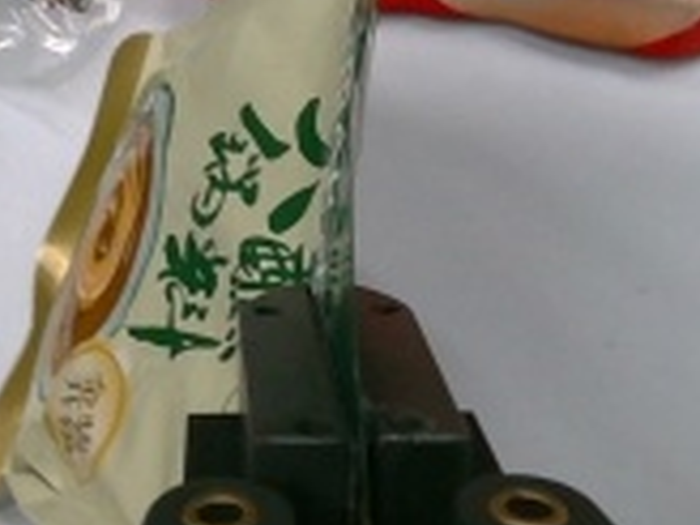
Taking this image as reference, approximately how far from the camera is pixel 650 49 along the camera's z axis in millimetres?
218

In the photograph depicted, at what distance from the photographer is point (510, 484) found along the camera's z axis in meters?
0.075

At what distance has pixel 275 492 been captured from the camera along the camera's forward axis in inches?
2.82

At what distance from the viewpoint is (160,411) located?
6.16 inches

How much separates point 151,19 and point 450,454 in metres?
0.210

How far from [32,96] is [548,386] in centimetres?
16.4

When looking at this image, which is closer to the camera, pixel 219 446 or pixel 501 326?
pixel 219 446

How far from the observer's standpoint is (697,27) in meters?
0.213

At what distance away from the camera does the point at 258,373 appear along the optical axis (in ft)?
0.291

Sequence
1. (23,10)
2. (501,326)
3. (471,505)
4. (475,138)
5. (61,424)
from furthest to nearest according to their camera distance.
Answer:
(23,10)
(475,138)
(501,326)
(61,424)
(471,505)

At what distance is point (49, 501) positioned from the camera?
0.181 metres

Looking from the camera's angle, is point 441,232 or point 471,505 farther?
point 441,232

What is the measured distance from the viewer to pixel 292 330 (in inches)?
3.94

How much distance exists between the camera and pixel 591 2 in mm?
217

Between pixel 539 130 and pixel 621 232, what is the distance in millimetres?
32

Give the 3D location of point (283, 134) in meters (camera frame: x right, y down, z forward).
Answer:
(-0.009, -0.017, 0.126)

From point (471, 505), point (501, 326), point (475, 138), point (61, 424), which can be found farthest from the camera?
point (475, 138)

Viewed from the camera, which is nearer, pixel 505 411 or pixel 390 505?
pixel 390 505

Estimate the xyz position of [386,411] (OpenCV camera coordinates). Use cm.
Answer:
(0.3, 1.3, 8.3)

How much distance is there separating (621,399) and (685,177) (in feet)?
0.171

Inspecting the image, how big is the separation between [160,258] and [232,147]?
2.8cm

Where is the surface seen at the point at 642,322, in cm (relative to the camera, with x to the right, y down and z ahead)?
(5.8, 1.2, 19.4)
